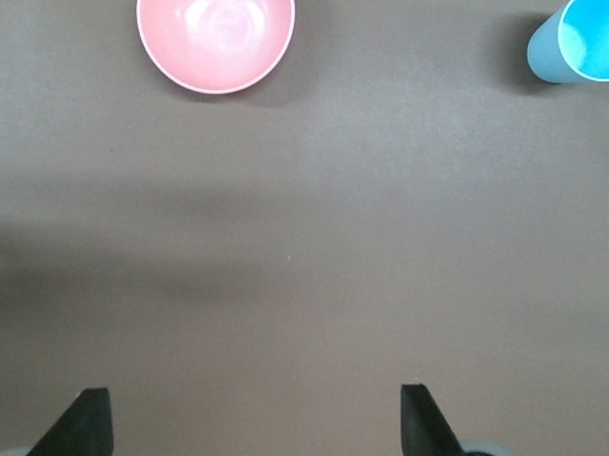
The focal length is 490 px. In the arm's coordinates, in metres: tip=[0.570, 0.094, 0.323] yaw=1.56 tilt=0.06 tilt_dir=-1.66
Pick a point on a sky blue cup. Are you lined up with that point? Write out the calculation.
Sky blue cup: pixel (602, 36)
Going straight down, the gripper lands at: (296, 237)
Error right in the image ≈ 0.269 m
Error up in the image ≈ 0.178 m
Image right, in the arm's axes = (cos(yaw), sin(yaw)) = (cos(1.56), sin(1.56)) = (0.011, 1.000)
Image up, in the arm's axes = (-sin(yaw), cos(yaw)) = (-1.000, 0.011)
Move = error right × image right + error up × image up = 0.269 × (0.011, 1.000) + 0.178 × (-1.000, 0.011) = (-0.175, 0.271) m
Goal = tip + move = (0.570, 0.094) + (-0.175, 0.271) = (0.395, 0.365) m
Length of the move = √((-0.175)² + 0.271²) = 0.323 m
Lined up (within 0.02 m)? 0.323 ≥ 0.02, so no
